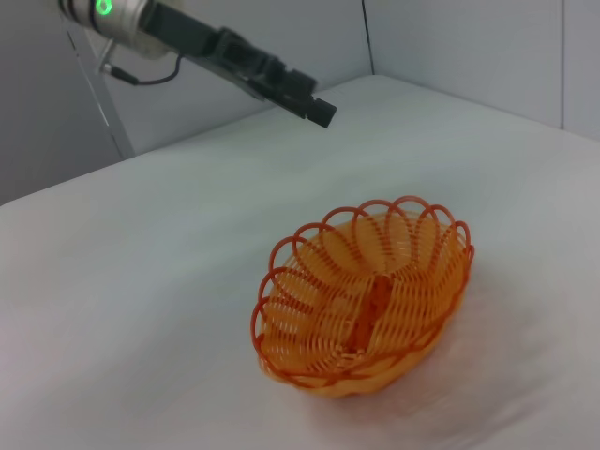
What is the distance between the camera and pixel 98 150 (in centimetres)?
98.2

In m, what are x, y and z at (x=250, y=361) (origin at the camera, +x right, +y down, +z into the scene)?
(-0.037, 0.091, 0.383)

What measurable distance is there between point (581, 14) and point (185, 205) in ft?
1.400

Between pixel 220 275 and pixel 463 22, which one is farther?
pixel 463 22

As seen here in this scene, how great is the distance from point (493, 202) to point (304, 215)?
0.566 feet

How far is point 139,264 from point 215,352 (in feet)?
0.569

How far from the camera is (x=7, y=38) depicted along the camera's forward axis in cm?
85.1

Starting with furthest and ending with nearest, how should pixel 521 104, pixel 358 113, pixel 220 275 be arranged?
pixel 358 113 > pixel 521 104 > pixel 220 275

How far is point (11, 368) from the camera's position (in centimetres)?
43.8

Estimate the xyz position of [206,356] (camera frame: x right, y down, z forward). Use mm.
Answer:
(-69, 91, 397)

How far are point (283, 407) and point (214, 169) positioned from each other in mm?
419

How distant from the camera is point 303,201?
1.880 ft

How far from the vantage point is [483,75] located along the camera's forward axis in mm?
655

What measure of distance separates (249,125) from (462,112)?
306mm

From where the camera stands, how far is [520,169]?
0.525 meters

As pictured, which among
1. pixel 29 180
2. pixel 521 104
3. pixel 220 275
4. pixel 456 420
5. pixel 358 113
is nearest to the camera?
pixel 456 420

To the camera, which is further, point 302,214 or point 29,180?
point 29,180

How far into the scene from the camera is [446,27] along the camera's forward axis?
684 millimetres

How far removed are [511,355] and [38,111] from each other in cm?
82.8

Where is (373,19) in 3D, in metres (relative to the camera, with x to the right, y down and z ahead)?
(0.099, -0.304, 0.838)

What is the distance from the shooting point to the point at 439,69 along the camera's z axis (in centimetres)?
73.3

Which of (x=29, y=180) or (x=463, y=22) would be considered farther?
(x=29, y=180)

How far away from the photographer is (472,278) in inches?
15.87
